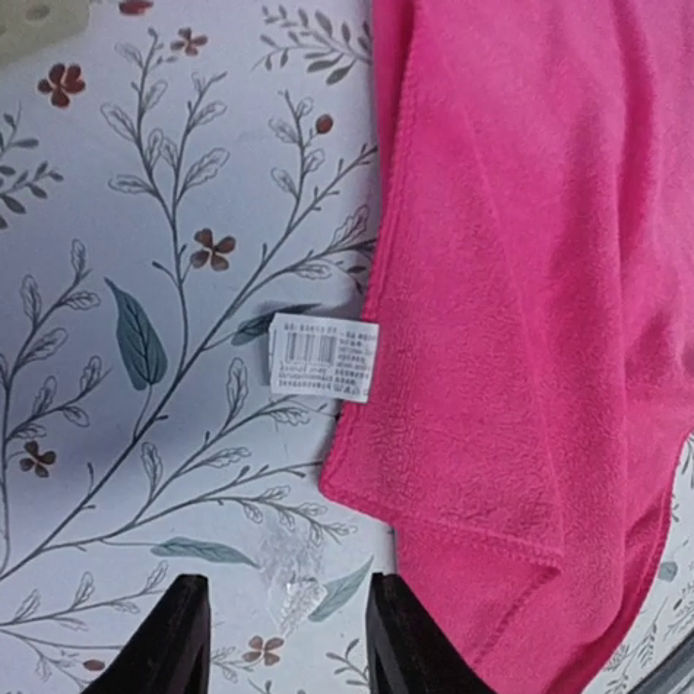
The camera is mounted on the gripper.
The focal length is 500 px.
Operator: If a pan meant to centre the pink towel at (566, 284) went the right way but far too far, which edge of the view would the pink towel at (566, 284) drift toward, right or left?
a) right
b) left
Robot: b
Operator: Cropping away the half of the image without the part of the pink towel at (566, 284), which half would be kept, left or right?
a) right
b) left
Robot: a
